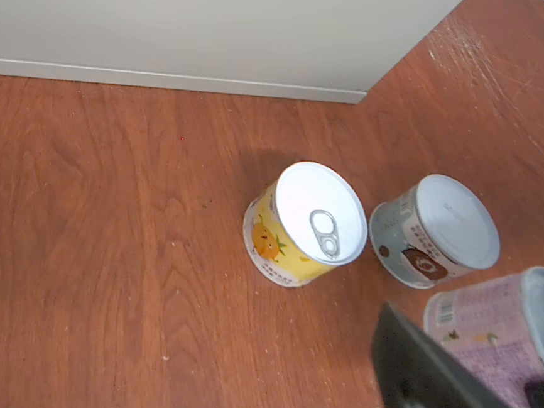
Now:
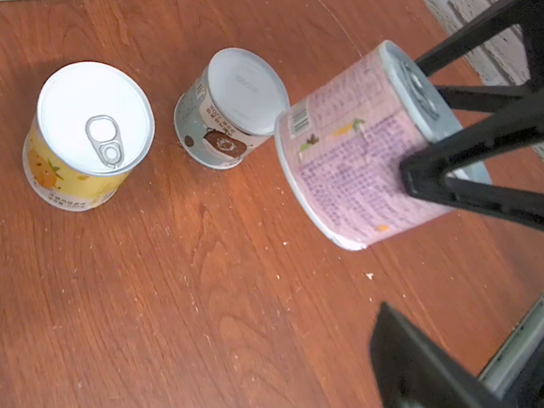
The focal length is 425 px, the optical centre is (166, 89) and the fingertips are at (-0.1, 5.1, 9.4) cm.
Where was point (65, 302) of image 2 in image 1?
[267, 361]
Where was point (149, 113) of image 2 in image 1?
[362, 218]
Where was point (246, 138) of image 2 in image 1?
[450, 265]
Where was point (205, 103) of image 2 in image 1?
[410, 221]
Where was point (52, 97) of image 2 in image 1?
[286, 186]
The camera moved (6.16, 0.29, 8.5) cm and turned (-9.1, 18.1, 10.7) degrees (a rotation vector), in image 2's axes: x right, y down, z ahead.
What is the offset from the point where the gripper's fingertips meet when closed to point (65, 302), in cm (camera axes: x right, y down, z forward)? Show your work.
Same point in image 1: (267, 361)
Lens distortion: small
Without the rotation = (267, 361) rotated by (9.1, -18.1, -10.7) degrees = (166, 258)
Shift in x = 166 - 65 = 101 px
Pixels from centre = 166 - 166 = 0 px
Depth = (focal length × move right - pixels from centre × move ahead) / shift = (425 × 6.16 - 0 × 8.5) / 101 = (2618 - 0) / 101 = 2618 / 101 = 25.9 cm
Right of the camera ≈ -6.1 cm
Down from the camera ≈ 12.1 cm
Offset = (right, down, depth) - fingertips = (-6.1, 12.1, 25.9) - (-0.1, 5.1, 9.4) = (-6.0, 7.0, 16.5) cm
Would closing now pinch that exact spot? no
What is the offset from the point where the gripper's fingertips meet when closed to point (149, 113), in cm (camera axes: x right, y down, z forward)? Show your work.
Same point in image 1: (362, 218)
Lens distortion: small
Without the rotation = (362, 218) rotated by (9.1, -18.1, -10.7) degrees = (225, 117)
Shift in x = 225 - 149 = 76 px
Pixels from centre = 225 - 166 = 59 px
Depth = (focal length × move right - pixels from centre × move ahead) / shift = (425 × 6.16 - 59 × 8.5) / 76 = (2618 - 501.5) / 76 = 2116.5 / 76 = 27.8 cm
Right of the camera = (x - centre x) × depth / focal length = (149 - 166) × 27.8 / 425 = -1.1 cm
Down from the camera = (y - centre y) × depth / focal length = (113 - 89) × 27.8 / 425 = 1.6 cm
Offset = (right, down, depth) - fingertips = (-1.1, 1.6, 27.8) - (-0.1, 5.1, 9.4) = (-1.0, -3.5, 18.4) cm
Would closing now pinch that exact spot? no
